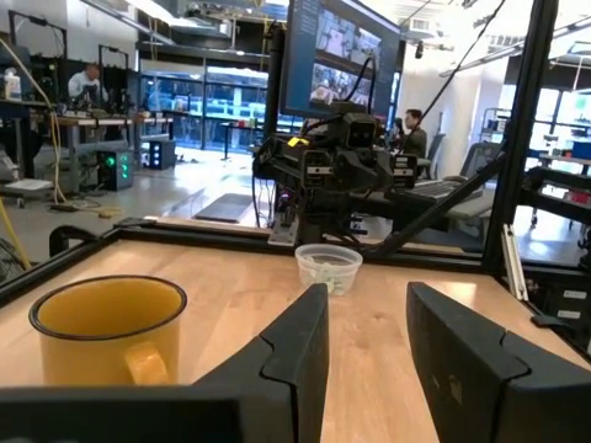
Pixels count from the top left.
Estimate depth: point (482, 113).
488.0 cm.
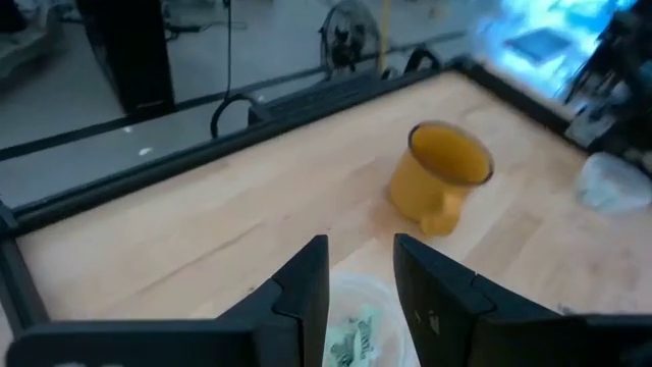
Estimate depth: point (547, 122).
70.9 cm.
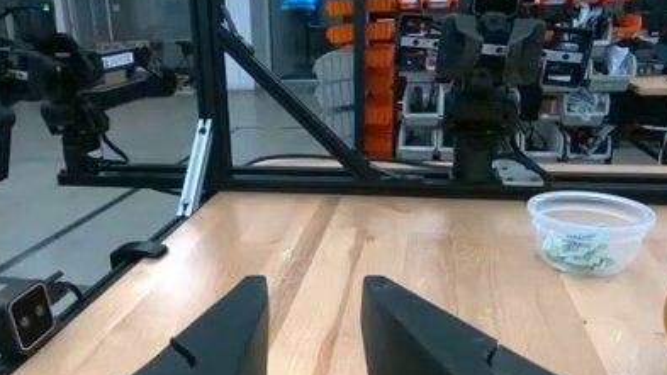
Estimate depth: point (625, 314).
46.6 cm.
